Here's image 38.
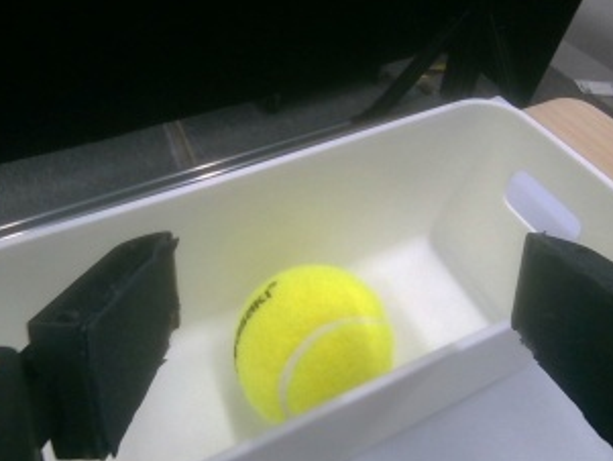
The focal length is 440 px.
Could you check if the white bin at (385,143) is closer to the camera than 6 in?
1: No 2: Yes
1
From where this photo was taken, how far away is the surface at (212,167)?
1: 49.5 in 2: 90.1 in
1
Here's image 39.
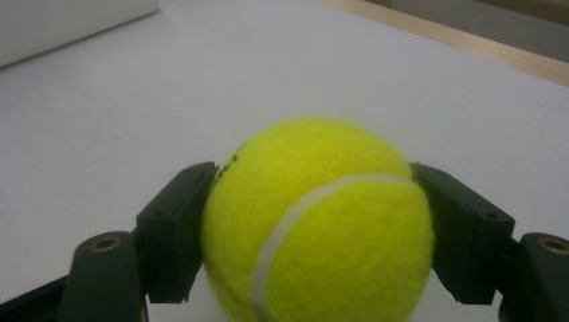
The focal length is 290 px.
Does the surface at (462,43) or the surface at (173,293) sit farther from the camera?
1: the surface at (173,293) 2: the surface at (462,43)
2
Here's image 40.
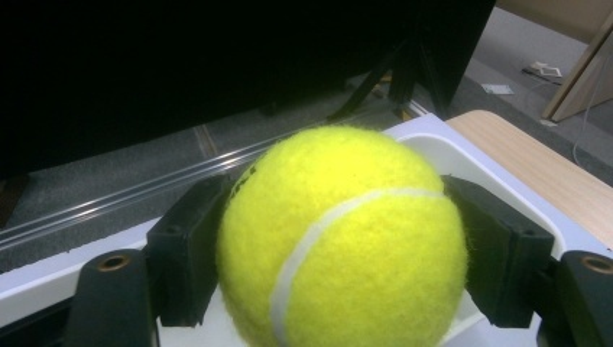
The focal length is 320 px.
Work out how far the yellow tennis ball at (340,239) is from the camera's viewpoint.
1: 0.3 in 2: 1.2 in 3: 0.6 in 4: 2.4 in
4
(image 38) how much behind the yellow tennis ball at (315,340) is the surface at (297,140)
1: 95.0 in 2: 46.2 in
2
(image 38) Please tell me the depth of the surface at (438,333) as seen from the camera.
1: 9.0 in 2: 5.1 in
1
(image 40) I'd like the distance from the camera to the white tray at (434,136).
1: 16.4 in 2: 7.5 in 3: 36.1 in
2
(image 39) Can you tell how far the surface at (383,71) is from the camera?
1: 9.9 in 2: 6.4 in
1
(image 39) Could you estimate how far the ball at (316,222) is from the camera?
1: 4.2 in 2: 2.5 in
2
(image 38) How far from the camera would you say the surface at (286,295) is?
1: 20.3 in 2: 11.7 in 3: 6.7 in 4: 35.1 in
3
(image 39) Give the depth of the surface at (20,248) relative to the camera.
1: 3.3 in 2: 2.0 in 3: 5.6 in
3
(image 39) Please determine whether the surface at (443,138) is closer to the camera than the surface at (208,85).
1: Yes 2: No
1
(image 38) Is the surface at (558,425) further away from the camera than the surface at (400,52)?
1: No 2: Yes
1
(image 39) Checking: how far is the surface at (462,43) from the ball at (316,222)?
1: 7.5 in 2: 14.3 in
2
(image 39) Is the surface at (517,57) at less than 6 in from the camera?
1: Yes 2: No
2
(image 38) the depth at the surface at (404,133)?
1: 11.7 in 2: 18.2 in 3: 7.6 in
3
